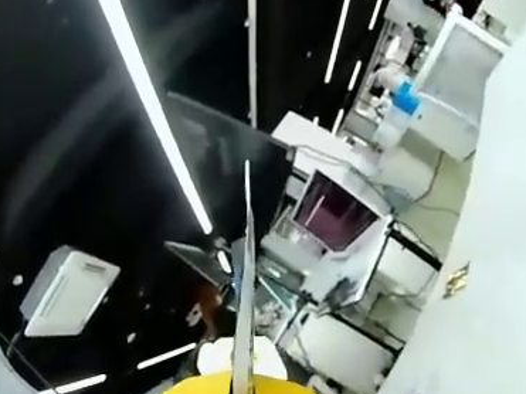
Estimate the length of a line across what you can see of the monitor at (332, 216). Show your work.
Actual size ≈ 21.2 cm
Opposite edges: (304, 195), (359, 237)
Size in the image = sqrt((359 - 304)^2 + (237 - 195)^2) = 69 px
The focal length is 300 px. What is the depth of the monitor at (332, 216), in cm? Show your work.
Depth = focal length * actual size / size in the image = 300 * 21.2 / 69 = 92.2 cm
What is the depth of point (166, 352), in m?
5.101
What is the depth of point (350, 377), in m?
1.664
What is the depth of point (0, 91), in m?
1.257
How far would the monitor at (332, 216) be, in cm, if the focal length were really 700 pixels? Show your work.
Depth = focal length * actual size / size in the image = 700 * 21.2 / 69 = 215.1 cm
